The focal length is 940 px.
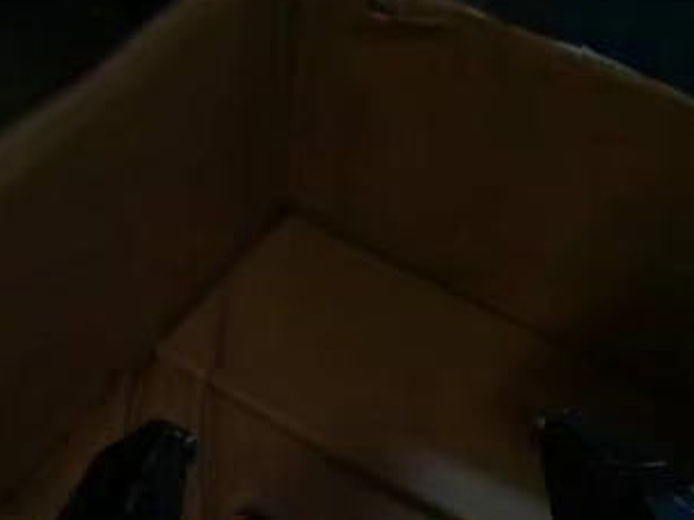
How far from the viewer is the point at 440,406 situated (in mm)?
445

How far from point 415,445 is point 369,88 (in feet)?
0.552

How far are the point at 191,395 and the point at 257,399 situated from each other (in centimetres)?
3.2

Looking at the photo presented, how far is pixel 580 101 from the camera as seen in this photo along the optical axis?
0.401 metres

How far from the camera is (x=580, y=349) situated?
0.475 metres

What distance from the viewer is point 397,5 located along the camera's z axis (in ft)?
1.350

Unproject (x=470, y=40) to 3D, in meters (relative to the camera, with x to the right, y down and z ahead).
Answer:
(0.052, -0.092, 0.407)

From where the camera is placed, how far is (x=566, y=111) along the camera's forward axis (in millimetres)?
406

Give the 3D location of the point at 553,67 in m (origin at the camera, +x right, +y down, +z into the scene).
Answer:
(0.085, -0.079, 0.398)

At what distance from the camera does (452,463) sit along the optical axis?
1.393 ft

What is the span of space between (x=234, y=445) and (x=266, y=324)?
0.236 ft

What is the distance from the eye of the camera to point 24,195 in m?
0.306

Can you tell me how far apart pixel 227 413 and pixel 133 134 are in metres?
0.146

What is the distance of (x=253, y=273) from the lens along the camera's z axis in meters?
0.490

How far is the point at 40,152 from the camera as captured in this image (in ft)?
1.003

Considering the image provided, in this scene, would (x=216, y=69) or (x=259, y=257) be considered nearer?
(x=216, y=69)

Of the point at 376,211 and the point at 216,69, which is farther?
the point at 376,211

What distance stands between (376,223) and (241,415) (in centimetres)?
13.0

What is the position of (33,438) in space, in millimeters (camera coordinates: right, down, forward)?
(-131, 75, 379)

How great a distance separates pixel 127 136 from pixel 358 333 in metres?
0.173
